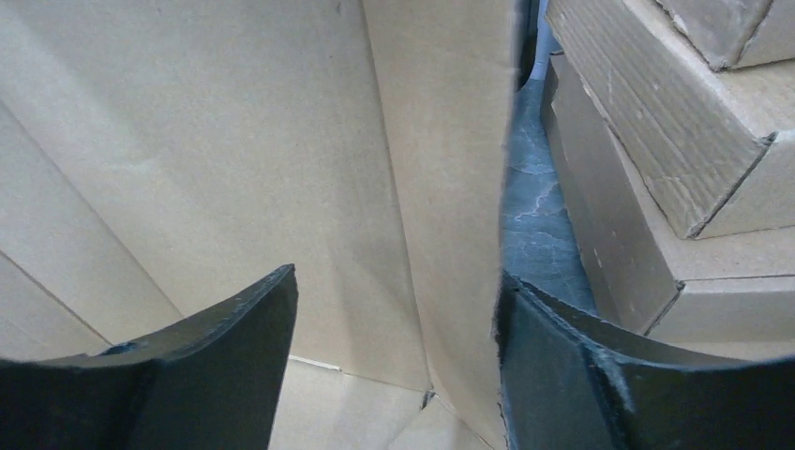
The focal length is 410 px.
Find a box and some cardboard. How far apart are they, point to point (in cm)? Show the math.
Box: at (699, 294), depth ≈ 14.5 cm
Cardboard: at (702, 124), depth ≈ 13.6 cm
Gap across the image ≈ 6.0 cm
Depth gap = 14.5 − 13.6 = 0.9 cm
Total distance = √(gap across the image² + depth gap²) = √(6.0² + 0.9²) = 6.1 cm
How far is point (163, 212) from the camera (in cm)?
21.1
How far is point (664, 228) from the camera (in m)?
0.160
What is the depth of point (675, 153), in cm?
15.2
